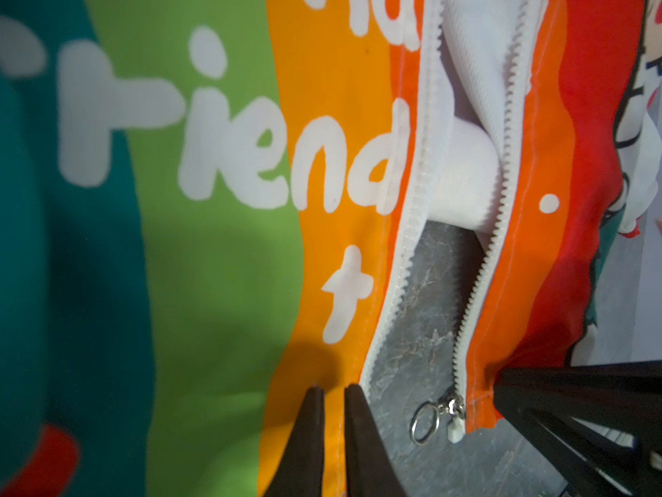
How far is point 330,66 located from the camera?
7.3 centimetres

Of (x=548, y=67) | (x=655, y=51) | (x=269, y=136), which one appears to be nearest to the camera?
(x=269, y=136)

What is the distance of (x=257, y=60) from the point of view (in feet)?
0.198

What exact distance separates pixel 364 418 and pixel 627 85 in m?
0.181

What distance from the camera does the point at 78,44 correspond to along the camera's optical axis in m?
0.045

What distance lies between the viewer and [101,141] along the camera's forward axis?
0.049 meters

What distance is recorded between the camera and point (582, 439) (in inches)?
5.74

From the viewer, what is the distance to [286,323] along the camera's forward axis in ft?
0.266

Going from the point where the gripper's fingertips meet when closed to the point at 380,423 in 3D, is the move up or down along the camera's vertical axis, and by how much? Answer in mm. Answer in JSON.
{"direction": "down", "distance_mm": 29}

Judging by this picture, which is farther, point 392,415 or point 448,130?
point 392,415

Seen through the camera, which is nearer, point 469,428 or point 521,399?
point 521,399

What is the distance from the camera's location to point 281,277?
0.245 ft

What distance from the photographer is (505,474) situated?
0.213 meters

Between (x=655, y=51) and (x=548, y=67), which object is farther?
(x=655, y=51)

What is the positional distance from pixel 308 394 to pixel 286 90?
0.080 m

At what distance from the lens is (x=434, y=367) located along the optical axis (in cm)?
15.5

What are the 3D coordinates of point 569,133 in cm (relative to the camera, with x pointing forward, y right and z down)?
(12.2, 10.5, -4.7)

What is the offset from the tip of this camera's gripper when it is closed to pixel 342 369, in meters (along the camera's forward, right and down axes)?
(0.006, 0.006, -0.009)

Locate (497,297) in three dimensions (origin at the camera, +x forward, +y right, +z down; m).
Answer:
(0.142, 0.084, 0.023)

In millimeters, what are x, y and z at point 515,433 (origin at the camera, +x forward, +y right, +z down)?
(217, 142, 133)

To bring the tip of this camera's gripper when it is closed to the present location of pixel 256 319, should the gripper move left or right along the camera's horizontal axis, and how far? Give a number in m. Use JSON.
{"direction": "left", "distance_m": 0.018}

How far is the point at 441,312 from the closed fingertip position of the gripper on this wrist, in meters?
0.087

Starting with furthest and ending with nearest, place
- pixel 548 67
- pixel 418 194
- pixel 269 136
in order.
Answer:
1. pixel 548 67
2. pixel 418 194
3. pixel 269 136

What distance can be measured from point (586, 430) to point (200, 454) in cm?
19.0

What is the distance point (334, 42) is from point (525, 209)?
108mm

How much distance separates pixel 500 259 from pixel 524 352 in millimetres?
67

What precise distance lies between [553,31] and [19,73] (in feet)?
0.536
